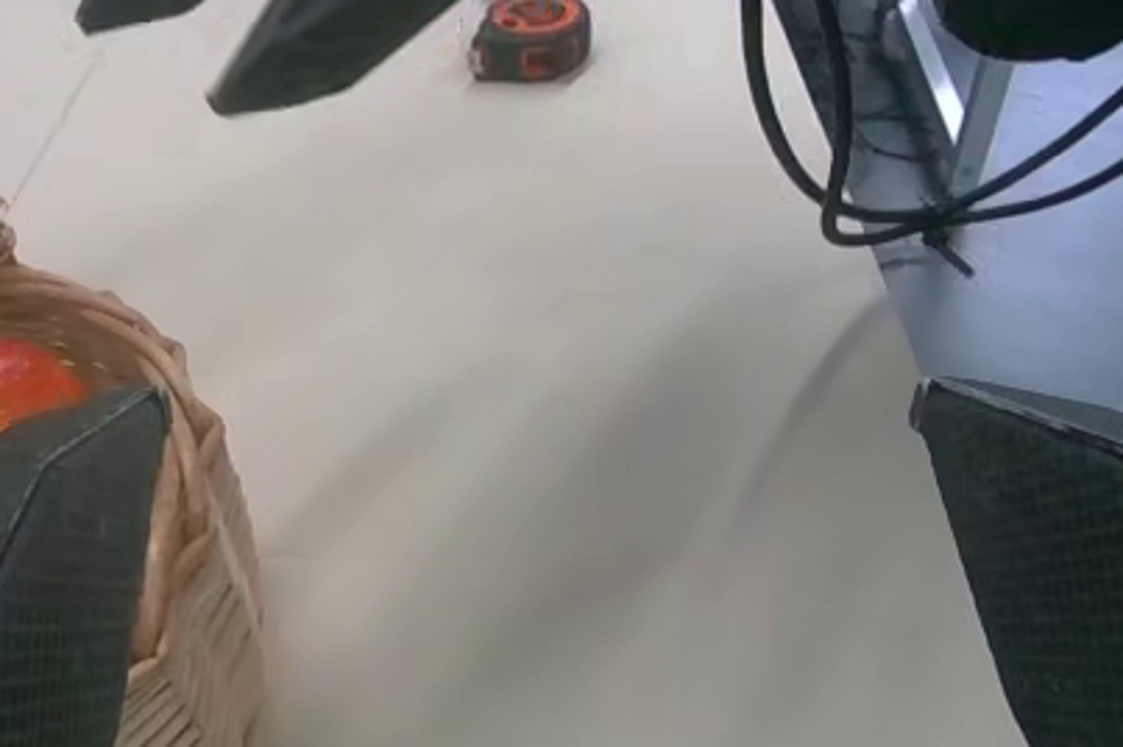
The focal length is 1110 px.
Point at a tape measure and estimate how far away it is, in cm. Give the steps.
Pixel: (528, 32)
Endpoints: (475, 36), (589, 36)
Apparent span = 589 − 475 = 114 px
True span ≈ 5.7 cm
Depth = focal length × true span ÷ apparent span = 1110 × 5.7 ÷ 114 = 55.5 cm
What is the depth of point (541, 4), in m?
0.565
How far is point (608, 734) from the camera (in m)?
0.290
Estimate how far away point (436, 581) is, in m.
0.331
